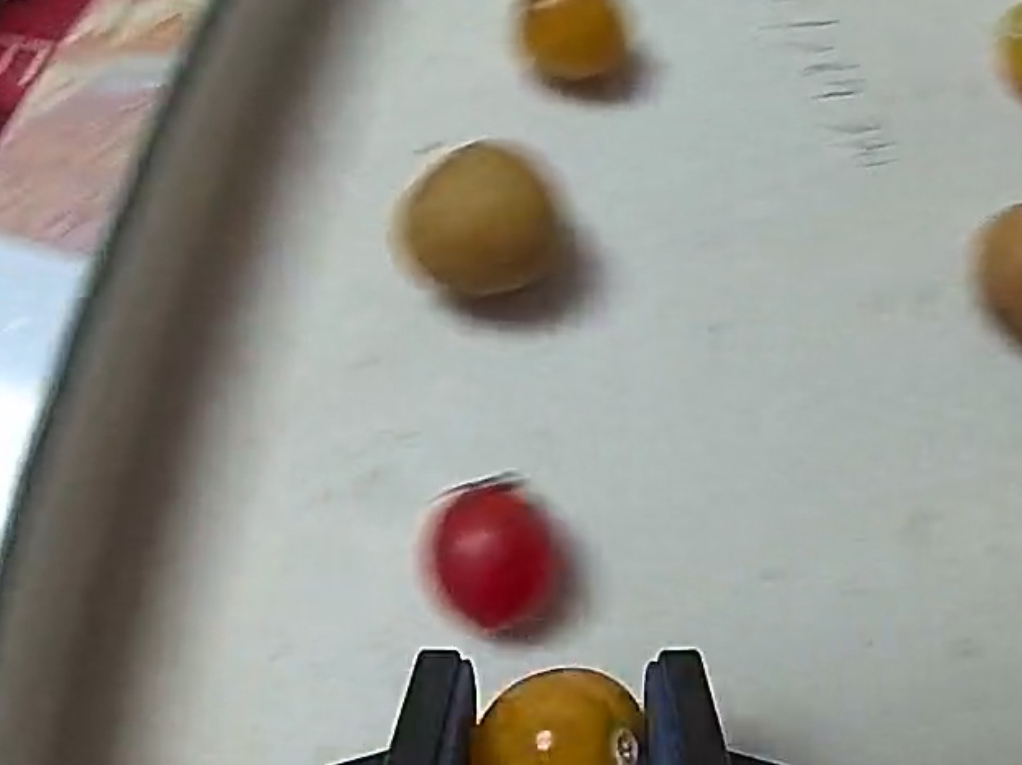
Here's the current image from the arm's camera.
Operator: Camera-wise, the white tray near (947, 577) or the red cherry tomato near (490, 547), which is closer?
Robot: The red cherry tomato.
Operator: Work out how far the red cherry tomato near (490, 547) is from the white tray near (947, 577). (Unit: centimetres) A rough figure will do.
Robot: 8 cm.
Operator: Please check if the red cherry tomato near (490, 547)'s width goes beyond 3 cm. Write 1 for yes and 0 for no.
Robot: 0
